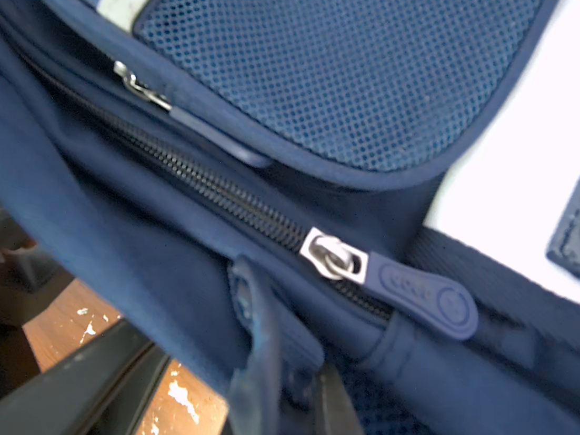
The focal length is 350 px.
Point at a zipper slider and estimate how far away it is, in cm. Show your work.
Pixel: (435, 299)
Opposite edges: (305, 239), (477, 320)
Size in pixels = √((477 - 305)² + (320 - 239)²) = 190 px
True size ≈ 5.1 cm
Depth = focal length × true size / size in pixels = 350 × 5.1 / 190 = 9.4 cm
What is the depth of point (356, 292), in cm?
10.4
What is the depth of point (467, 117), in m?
0.102
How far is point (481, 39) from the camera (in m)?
0.106
